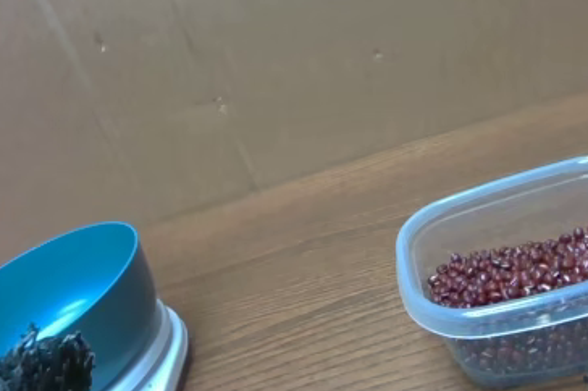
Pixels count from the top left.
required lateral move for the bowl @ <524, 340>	Right
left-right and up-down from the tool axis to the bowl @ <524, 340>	Right 8.8 cm, then down 11.2 cm
